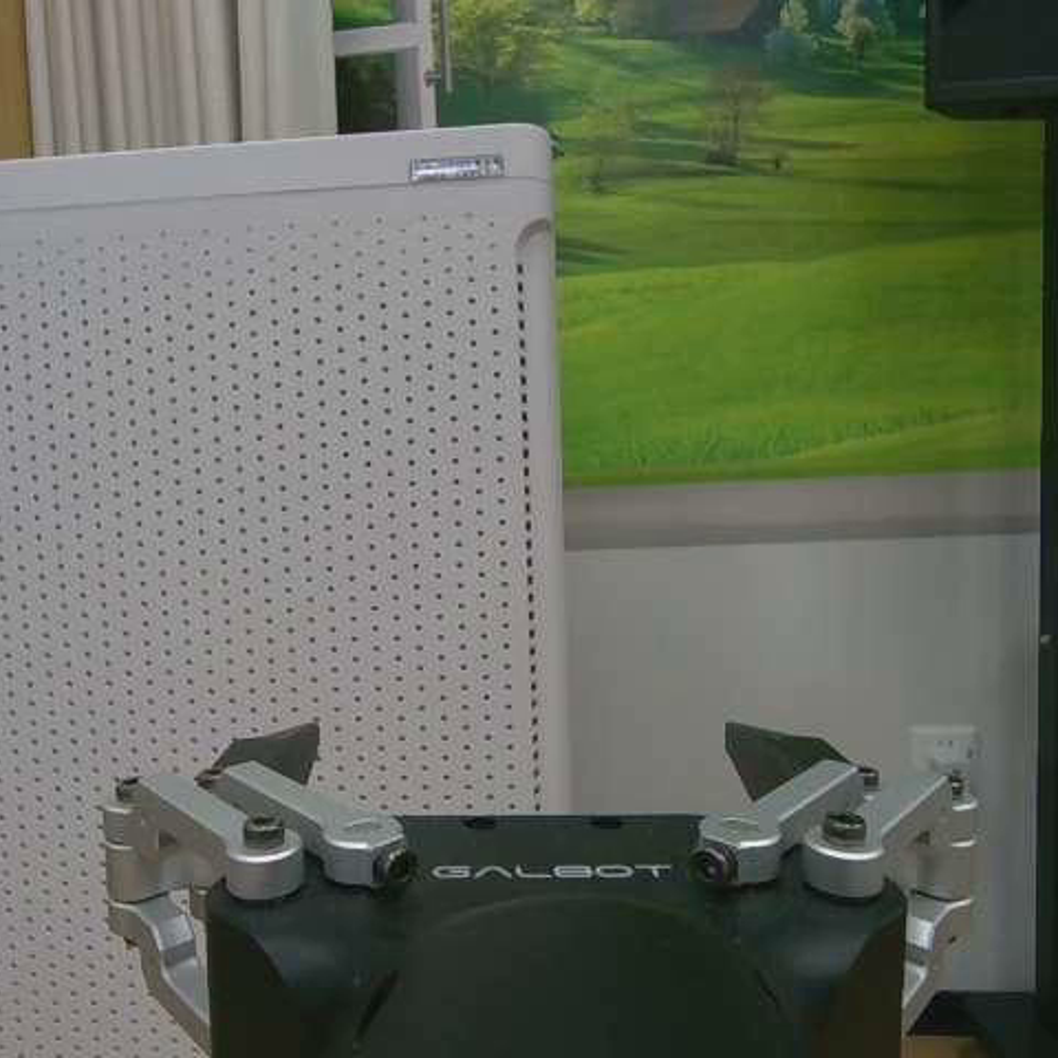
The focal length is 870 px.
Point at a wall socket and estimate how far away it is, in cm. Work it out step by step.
Location: (944, 748)
Edges: (911, 751), (979, 751)
Apparent size = 979 - 911 = 68 px
Actual size ≈ 8.9 cm
Depth = focal length × actual size / apparent size = 870 × 8.9 / 68 = 113.9 cm
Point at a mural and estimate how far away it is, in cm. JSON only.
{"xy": [801, 252], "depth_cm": 114.1}
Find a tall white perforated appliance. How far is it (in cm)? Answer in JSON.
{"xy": [223, 406], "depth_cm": 68.2}
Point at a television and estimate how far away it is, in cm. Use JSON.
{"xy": [1001, 56], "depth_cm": 86.0}
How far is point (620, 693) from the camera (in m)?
1.218
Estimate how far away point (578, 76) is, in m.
1.151
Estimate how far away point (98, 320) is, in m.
0.684
